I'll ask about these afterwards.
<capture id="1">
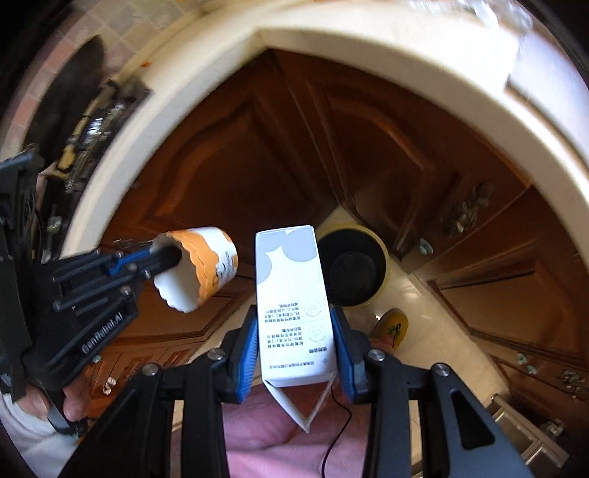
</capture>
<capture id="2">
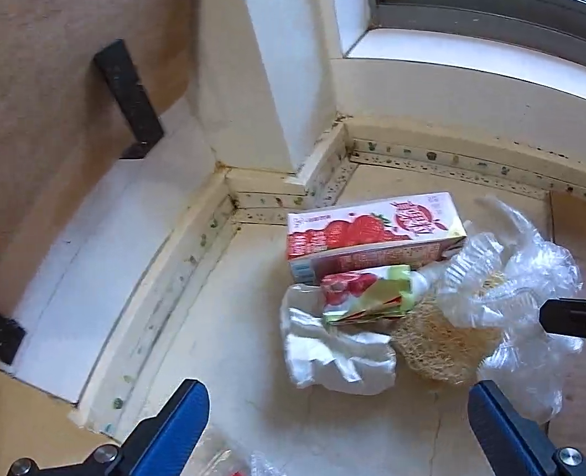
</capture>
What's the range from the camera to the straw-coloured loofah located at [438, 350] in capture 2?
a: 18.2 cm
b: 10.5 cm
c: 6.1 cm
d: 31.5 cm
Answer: a
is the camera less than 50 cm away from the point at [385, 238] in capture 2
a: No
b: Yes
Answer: b
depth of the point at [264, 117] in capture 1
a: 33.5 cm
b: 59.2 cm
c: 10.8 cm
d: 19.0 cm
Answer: a
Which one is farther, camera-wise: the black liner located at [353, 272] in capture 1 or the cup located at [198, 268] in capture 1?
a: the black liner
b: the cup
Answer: a
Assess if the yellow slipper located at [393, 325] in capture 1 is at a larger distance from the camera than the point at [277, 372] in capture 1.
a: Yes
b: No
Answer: a
